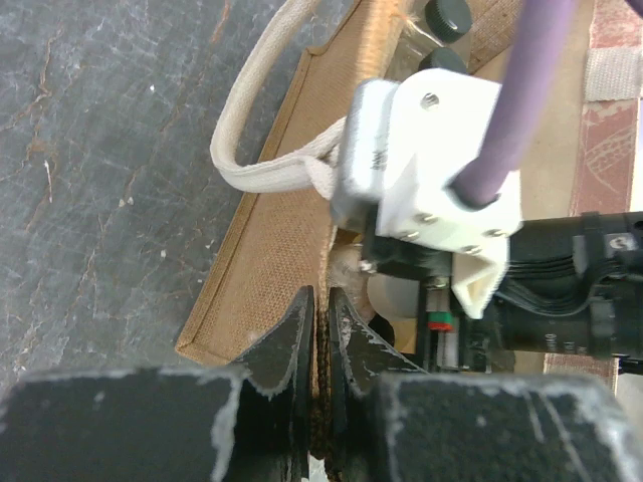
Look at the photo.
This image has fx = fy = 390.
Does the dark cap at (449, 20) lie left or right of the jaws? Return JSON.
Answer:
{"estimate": "right"}
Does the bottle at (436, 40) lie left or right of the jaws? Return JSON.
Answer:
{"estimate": "right"}
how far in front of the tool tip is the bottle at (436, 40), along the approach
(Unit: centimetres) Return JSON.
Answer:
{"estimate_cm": 21.5}
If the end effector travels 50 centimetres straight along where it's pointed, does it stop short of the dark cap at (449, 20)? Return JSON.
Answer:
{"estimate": false}
